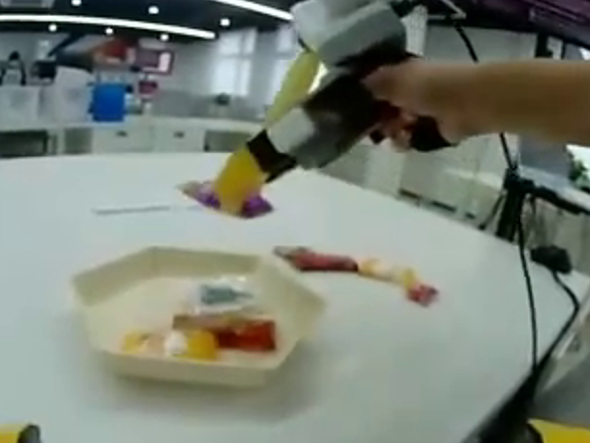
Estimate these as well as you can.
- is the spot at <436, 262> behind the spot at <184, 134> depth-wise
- no
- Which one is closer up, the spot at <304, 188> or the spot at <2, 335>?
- the spot at <2, 335>
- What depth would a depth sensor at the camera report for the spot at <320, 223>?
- roughly 71.4 centimetres
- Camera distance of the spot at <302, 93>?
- roughly 28.7 centimetres
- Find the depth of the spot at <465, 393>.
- roughly 29.1 centimetres
